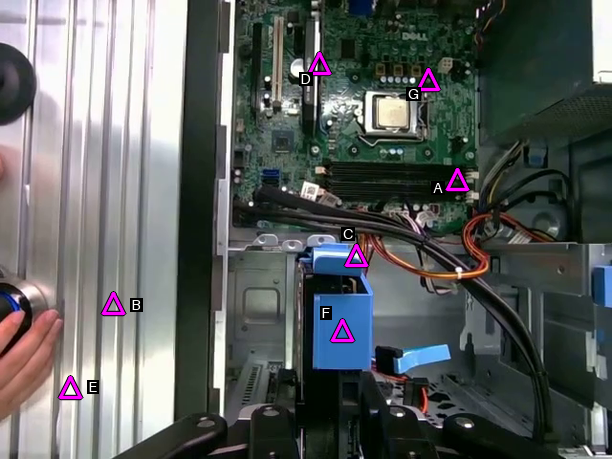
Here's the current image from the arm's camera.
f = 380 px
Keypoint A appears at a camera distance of 38 cm.
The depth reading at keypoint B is 38 cm.
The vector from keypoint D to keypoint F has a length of 26 cm.
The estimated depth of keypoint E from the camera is 38 cm.
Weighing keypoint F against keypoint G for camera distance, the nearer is keypoint F.
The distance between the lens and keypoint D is 31 cm.
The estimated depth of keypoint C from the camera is 13 cm.
